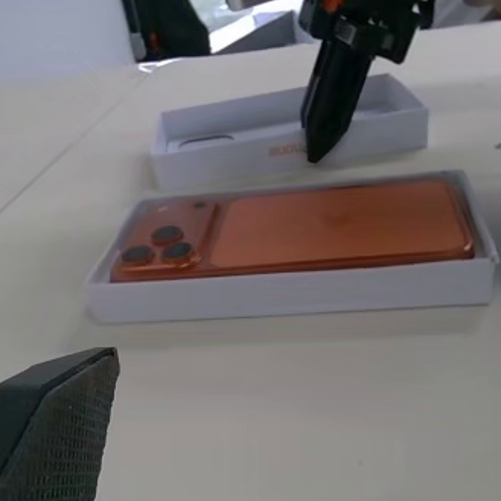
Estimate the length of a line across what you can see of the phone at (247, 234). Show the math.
Actual span ≈ 16.2 cm
Edge pixels: (123, 244), (467, 218)
Apparent span = √((467 − 123)² + (244 − 218)²) = 345 px
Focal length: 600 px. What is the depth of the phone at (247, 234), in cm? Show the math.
Distance = focal length × actual span / apparent span = 600 × 16.2 / 345 = 28.2 cm
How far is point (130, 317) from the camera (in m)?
0.272
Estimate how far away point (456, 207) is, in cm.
27.6
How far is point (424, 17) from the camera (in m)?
0.311
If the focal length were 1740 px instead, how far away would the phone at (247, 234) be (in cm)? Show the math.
Distance = focal length × actual span / apparent span = 1740 × 16.2 / 345 = 81.7 cm
